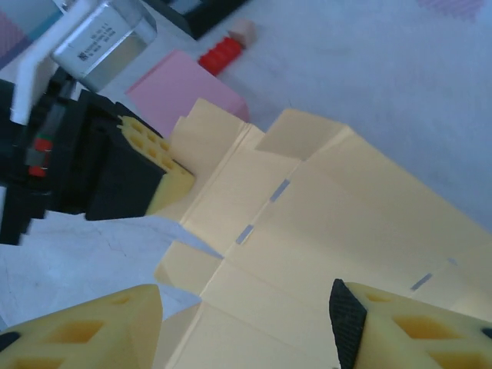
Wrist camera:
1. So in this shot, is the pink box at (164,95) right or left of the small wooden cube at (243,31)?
left
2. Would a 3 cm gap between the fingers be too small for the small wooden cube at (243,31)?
Yes.
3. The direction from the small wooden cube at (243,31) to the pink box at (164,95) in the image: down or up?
down
